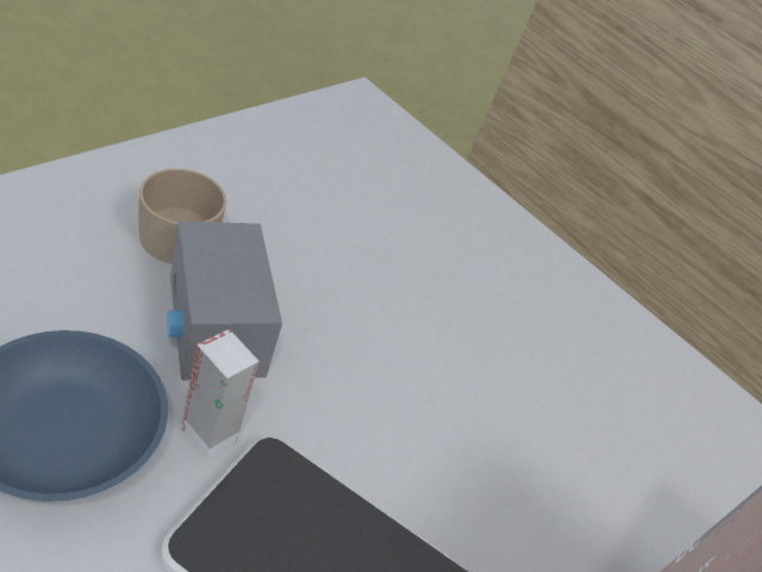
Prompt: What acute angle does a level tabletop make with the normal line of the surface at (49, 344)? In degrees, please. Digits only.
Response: 31

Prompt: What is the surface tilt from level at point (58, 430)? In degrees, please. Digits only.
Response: 0

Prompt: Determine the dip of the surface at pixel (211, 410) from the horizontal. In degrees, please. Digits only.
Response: 90

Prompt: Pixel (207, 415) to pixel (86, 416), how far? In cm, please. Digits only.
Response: 5

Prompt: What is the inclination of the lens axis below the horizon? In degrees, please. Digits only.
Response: 43

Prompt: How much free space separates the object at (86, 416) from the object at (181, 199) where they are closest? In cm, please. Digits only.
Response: 7

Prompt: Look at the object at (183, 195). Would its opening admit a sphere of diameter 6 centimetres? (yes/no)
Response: No

